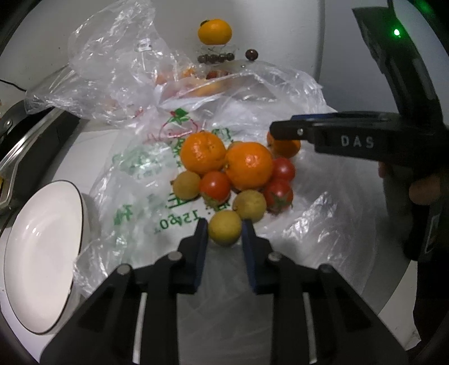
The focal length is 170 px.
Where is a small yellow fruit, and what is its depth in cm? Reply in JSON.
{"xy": [225, 225], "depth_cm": 11.0}
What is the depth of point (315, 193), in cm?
15.3
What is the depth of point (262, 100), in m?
0.194
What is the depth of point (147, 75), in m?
0.233
